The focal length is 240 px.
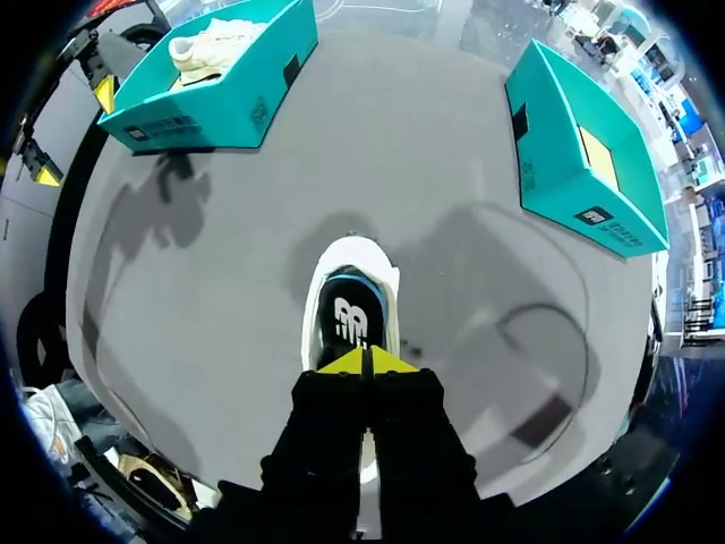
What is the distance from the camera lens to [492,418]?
0.854ft

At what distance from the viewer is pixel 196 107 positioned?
0.635 ft

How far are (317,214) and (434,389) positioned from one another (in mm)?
255

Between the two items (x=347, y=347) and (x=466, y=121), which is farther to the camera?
(x=466, y=121)

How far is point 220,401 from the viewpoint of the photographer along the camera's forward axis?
24.9 cm

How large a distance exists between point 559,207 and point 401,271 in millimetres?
250

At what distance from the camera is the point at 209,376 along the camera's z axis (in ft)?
0.831

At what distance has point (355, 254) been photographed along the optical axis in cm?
17.1

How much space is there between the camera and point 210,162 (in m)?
0.295

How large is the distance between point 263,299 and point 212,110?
0.819 ft

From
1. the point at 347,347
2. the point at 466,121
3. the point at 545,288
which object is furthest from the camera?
the point at 466,121

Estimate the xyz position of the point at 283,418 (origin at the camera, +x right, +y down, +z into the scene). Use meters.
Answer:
(-0.110, 0.207, 0.252)

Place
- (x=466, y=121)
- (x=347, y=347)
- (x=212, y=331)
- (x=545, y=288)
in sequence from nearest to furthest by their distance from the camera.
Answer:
(x=347, y=347), (x=212, y=331), (x=545, y=288), (x=466, y=121)

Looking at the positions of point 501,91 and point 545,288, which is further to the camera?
point 501,91

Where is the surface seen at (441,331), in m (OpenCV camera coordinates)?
(0.090, 0.087, 0.276)

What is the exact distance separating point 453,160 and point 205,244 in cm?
36.8

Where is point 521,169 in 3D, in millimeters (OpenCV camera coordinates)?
(240, -143, 300)

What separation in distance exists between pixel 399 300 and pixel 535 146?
0.299 metres

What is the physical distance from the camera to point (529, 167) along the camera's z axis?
0.277 meters

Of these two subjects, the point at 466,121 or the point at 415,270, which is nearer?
the point at 415,270

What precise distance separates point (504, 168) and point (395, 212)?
0.196m

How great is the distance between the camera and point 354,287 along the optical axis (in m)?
0.178

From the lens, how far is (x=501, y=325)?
10.98 inches
